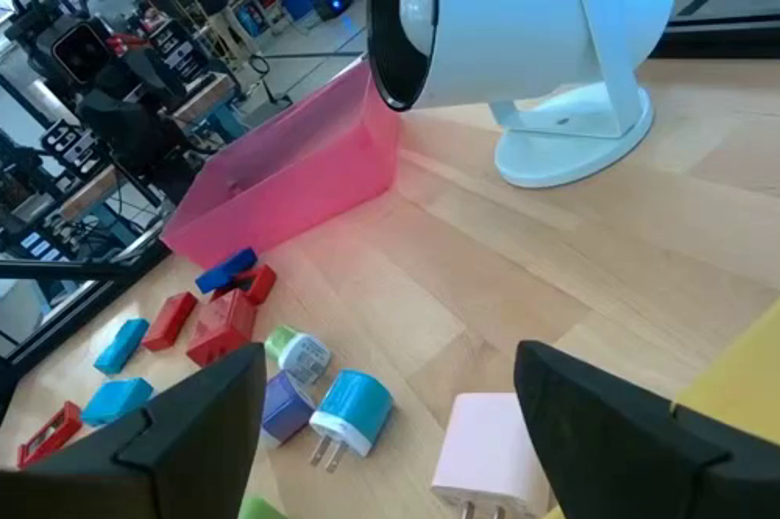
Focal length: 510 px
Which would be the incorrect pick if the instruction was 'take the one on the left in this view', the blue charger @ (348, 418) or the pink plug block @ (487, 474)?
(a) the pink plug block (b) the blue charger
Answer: (a) the pink plug block
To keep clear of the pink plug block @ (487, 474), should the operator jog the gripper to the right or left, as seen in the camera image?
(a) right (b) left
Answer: (b) left
